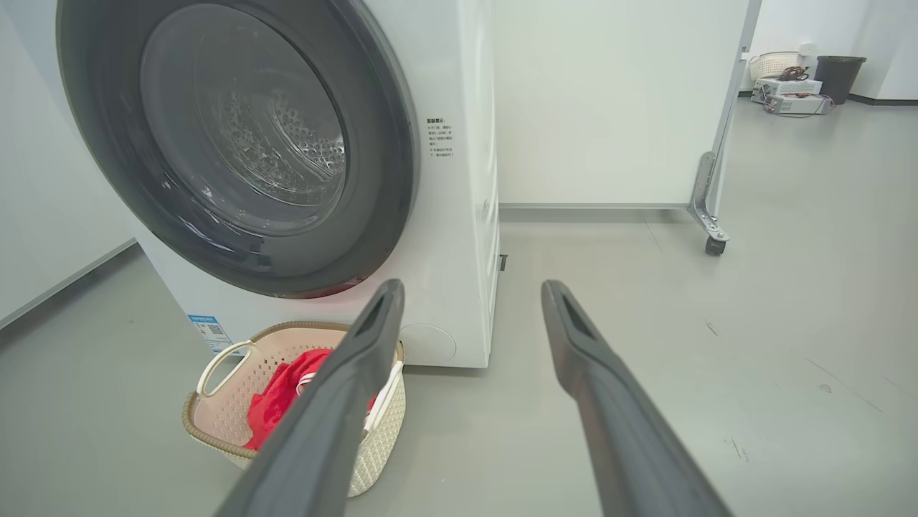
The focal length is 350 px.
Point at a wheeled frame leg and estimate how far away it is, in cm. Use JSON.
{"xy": [718, 238], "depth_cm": 83.3}
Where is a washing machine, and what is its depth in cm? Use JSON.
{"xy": [355, 174], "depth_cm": 39.1}
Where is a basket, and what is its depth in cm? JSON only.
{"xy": [215, 411], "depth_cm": 48.0}
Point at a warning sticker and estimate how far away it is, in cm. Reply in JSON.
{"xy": [209, 327], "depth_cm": 63.7}
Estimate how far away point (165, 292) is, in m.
0.928
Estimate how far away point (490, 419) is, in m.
0.547
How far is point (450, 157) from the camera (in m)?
0.397
